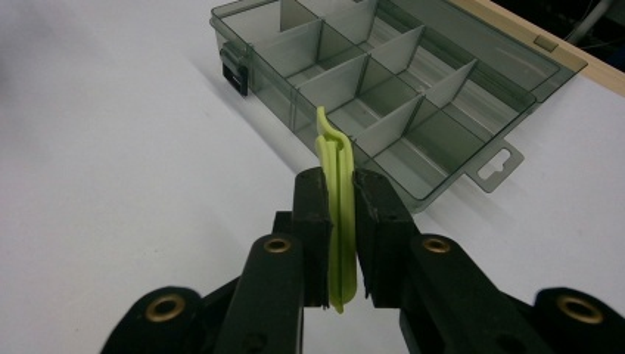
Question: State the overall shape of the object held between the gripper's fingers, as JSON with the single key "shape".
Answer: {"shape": "long and thin"}

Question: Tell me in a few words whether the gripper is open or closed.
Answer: Closed on an object

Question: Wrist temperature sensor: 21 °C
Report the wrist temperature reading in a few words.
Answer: 21 °C

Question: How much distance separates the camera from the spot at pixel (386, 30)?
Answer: 27.6 centimetres

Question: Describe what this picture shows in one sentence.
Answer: A black gripper holds a thin yellow-green object above a white surface, with an open, empty, transparent grey compartment box behind it.

